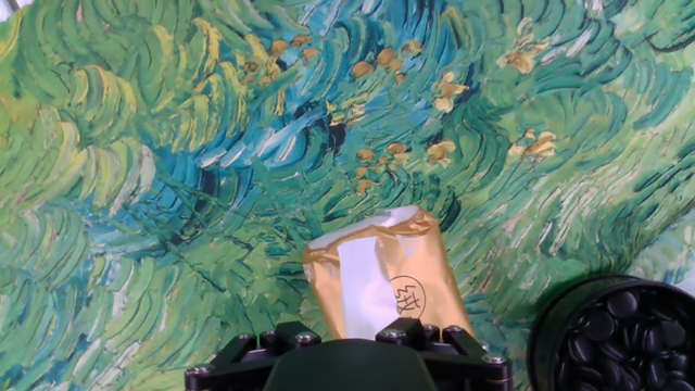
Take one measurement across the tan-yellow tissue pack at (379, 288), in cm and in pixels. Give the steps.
Physical size ~ 9.2 cm
Edge pixels: (321, 308), (449, 266)
Apparent size = sqrt((449 - 321)**2 + (308 - 266)**2) = 135 px
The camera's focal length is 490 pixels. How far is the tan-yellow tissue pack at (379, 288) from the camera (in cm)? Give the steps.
Depth = focal length * physical size / apparent size = 490 * 9.2 / 135 = 33.4 cm
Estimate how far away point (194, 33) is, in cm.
37.5
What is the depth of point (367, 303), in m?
0.301
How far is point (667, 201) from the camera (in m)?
0.381
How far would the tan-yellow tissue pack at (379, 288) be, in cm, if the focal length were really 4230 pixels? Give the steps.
Depth = focal length * physical size / apparent size = 4230 * 9.2 / 135 = 288.3 cm
